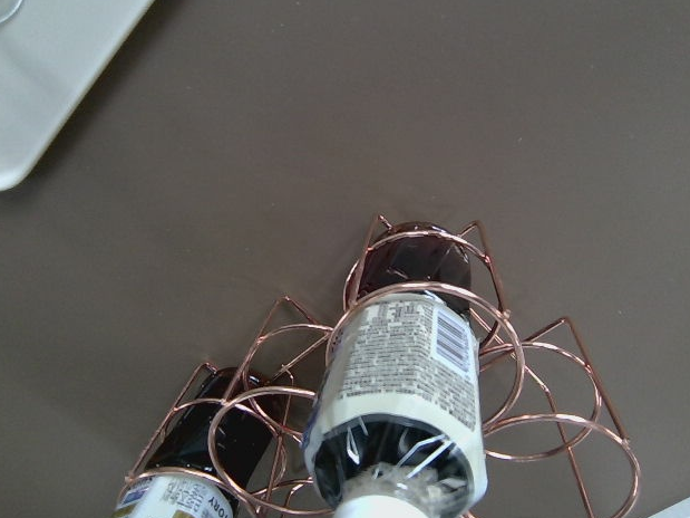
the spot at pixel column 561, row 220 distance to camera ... 32.9 cm
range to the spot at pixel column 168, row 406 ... 40.9 cm
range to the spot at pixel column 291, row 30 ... 28.7 cm
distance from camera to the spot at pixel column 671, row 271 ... 34.2 cm
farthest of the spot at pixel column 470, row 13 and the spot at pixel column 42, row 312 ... the spot at pixel column 42, row 312
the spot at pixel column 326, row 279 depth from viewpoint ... 35.4 cm
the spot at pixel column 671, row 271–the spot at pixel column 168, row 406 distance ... 37.8 cm
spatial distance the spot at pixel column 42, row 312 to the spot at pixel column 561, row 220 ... 36.6 cm
